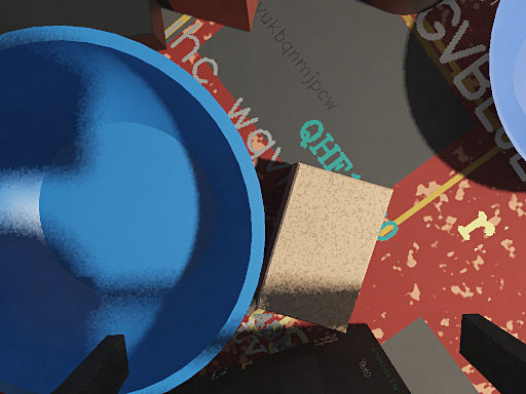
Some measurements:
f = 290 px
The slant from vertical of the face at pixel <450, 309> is 90 degrees.
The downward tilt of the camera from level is 84 degrees.
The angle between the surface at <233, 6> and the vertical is 0 degrees.
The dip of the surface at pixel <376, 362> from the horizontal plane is 90 degrees.
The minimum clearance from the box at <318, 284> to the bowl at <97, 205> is 6 millimeters.
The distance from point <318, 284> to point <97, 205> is 106 millimeters.
